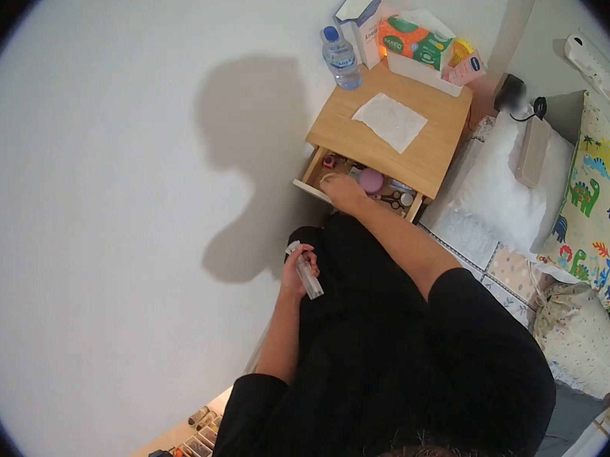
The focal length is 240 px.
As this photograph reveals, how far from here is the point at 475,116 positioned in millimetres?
593

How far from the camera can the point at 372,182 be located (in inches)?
25.59

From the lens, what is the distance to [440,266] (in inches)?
13.02

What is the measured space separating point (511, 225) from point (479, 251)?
0.409 ft

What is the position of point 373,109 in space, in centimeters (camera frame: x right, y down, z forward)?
(19.0, -33.5, 57.5)

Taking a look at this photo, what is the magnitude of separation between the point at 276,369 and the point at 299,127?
1.974ft

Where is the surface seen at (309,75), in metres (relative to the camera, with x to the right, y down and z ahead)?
(0.008, -0.381, 0.492)

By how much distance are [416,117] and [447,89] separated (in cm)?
14.3

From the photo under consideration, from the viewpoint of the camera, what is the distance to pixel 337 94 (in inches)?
24.38

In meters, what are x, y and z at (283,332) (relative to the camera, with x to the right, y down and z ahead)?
(-0.048, 0.229, 0.479)

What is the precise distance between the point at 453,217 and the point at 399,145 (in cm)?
23.5

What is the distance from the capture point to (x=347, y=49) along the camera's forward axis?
1.461ft

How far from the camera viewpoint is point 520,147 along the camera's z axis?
1.125 feet

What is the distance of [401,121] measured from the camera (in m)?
0.549

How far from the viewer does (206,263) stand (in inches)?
21.98

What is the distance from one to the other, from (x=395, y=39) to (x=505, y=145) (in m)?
0.379

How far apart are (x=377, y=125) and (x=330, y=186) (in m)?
0.219

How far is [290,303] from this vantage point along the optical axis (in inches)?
21.40
